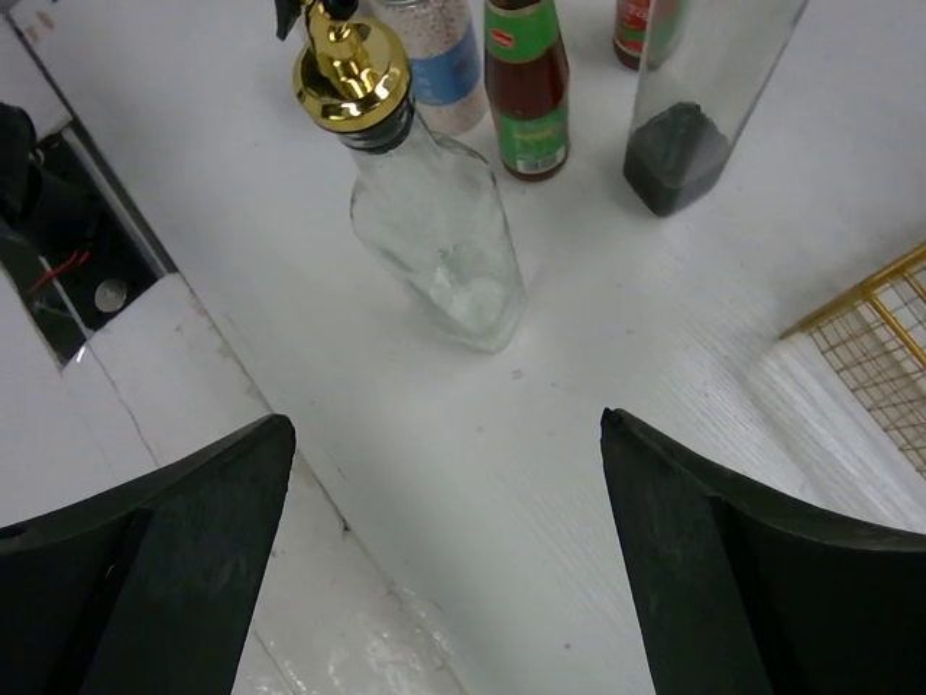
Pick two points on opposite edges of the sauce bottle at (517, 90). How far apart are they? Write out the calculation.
Actual span ≈ 4.9 cm
Edges: (486, 90), (567, 90)
Apparent span = 567 − 486 = 81 px
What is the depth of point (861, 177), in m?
0.390
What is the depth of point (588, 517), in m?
0.377
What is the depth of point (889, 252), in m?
0.377
